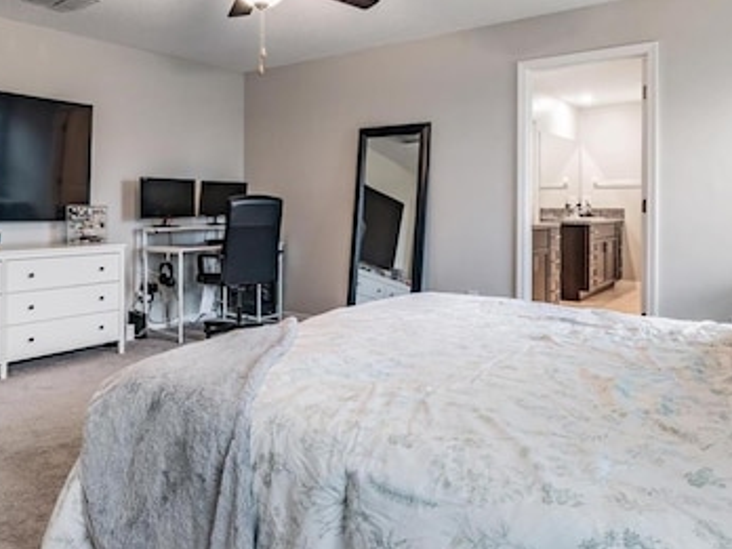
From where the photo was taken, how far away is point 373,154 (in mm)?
5040

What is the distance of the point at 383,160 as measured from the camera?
4989mm

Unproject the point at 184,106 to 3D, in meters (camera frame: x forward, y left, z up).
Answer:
(5.31, 1.64, 1.52)

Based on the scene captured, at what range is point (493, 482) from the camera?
3.48 feet

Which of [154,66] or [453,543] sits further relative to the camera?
[154,66]

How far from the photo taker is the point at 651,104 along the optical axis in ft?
12.5

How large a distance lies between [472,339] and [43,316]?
10.3 ft

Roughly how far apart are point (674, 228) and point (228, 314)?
368cm

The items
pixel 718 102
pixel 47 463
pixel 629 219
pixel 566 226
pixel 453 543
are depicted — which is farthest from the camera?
pixel 629 219

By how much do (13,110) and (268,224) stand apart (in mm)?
1908

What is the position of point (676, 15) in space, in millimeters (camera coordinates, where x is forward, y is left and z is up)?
(3691, -1861, 1571)

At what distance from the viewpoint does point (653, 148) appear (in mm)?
3800

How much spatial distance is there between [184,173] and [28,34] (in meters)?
1.63

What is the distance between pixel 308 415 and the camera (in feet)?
4.31

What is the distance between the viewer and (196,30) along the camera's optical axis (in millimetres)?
4364

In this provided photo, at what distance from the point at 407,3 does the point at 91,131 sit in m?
2.55

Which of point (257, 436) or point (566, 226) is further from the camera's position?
point (566, 226)

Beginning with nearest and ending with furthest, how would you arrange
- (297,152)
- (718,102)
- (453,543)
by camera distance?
(453,543), (718,102), (297,152)

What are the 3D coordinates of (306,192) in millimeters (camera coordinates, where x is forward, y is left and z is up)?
(5490, 559, 759)

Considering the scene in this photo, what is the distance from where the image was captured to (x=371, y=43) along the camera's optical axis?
481 centimetres

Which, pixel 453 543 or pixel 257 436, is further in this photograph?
pixel 257 436

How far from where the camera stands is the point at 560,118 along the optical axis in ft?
24.8

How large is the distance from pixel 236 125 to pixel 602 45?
11.0 ft
